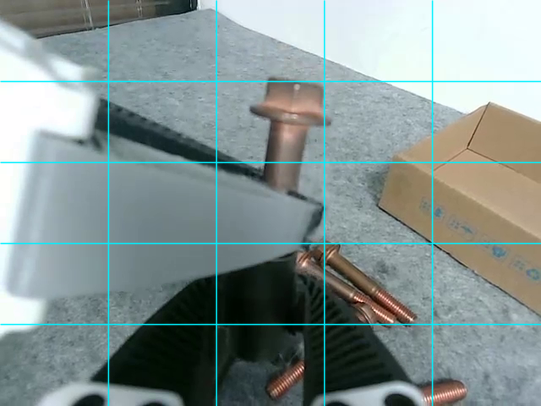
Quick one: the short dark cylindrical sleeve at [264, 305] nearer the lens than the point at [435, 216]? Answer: yes
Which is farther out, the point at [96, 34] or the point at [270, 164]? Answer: point at [96, 34]
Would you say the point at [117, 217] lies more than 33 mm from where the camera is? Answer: yes
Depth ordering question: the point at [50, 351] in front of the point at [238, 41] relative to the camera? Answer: yes
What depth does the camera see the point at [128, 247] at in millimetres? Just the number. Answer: 63
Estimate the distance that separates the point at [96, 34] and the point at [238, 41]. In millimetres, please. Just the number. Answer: 204
